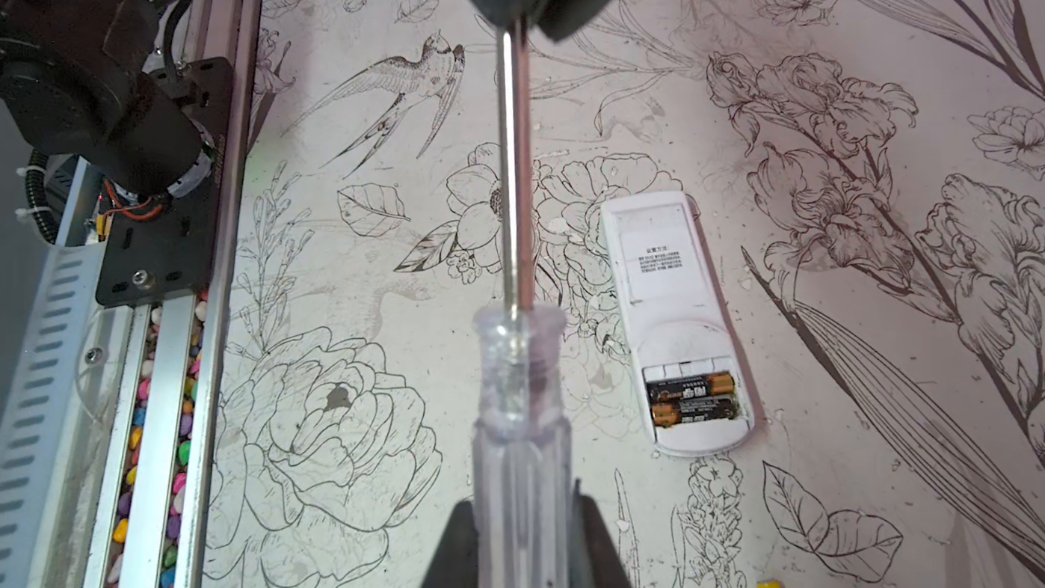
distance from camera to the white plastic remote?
Approximately 26.9 centimetres
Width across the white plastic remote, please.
Approximately 5.6 centimetres
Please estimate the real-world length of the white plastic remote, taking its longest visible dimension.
Approximately 14.6 centimetres
